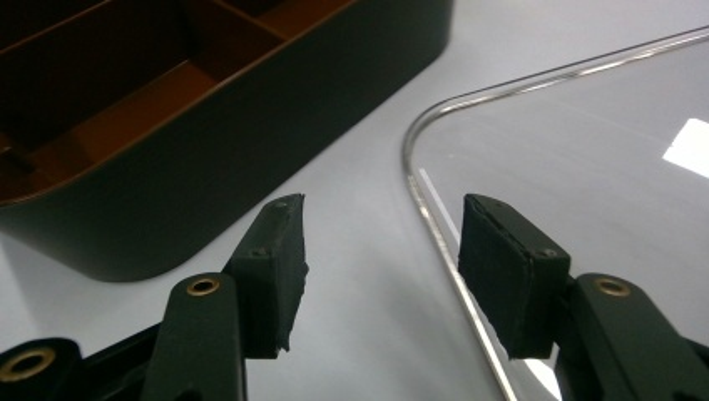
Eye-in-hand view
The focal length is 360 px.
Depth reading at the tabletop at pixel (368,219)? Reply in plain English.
It's roughly 162 millimetres from the lens.
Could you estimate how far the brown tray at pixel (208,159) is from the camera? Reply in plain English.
It's about 136 millimetres away.
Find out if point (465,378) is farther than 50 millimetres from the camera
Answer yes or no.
yes
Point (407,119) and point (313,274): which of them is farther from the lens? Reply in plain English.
Point (407,119) is more distant.
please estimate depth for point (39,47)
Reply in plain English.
Looks like 185 millimetres.
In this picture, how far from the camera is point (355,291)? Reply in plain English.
It's 145 millimetres away.
